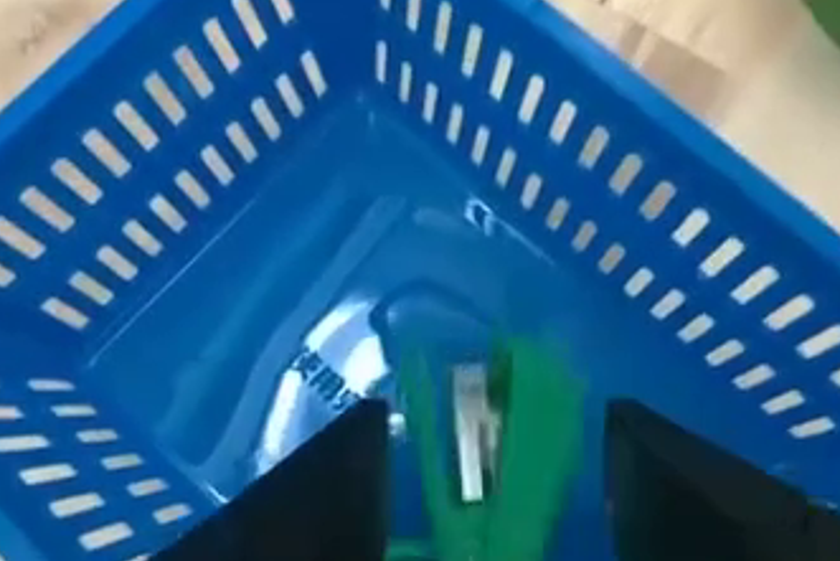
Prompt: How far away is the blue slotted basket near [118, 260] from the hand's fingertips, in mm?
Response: 91

